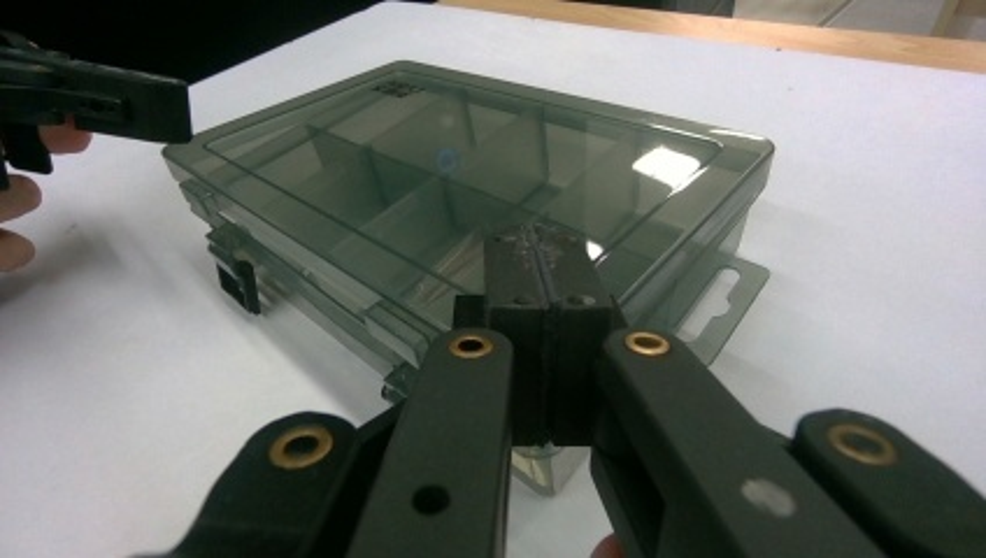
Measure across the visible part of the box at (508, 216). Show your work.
Physical size: about 20.7 cm
Edge pixels: (213, 252), (765, 186)
Size in the image = sqrt((765 - 213)^2 + (252 - 186)^2) = 556 px
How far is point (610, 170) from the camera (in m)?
0.191
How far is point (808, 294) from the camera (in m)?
0.180
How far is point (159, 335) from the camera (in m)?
0.215
